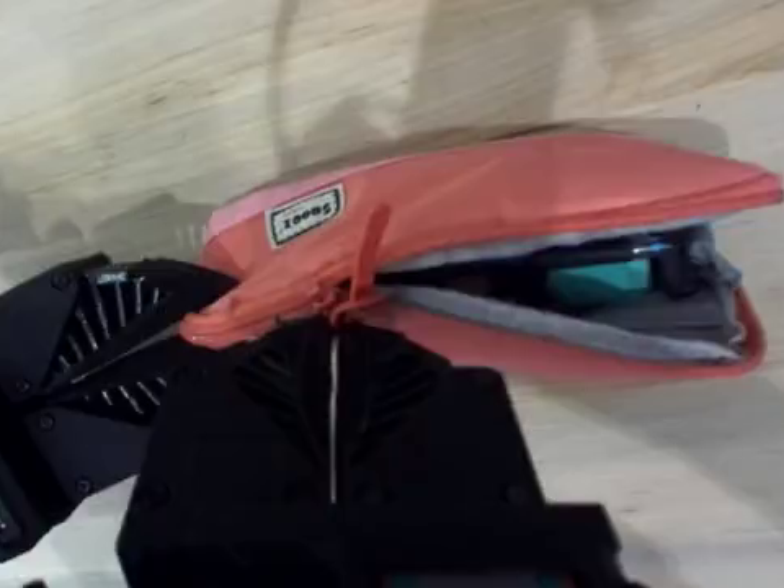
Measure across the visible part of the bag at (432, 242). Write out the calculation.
Real span ~ 21.9 cm
Endpoints: (209, 222), (735, 270)
Apparent span = sqrt((735 - 209)**2 + (270 - 222)**2) = 528 px
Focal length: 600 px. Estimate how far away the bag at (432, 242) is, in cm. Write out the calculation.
Depth = focal length * real span / apparent span = 600 * 21.9 / 528 = 24.9 cm
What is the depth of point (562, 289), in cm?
25.3
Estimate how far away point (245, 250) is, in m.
0.261
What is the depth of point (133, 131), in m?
0.297
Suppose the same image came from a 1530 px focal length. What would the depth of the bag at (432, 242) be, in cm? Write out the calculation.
Depth = focal length * real span / apparent span = 1530 * 21.9 / 528 = 63.5 cm
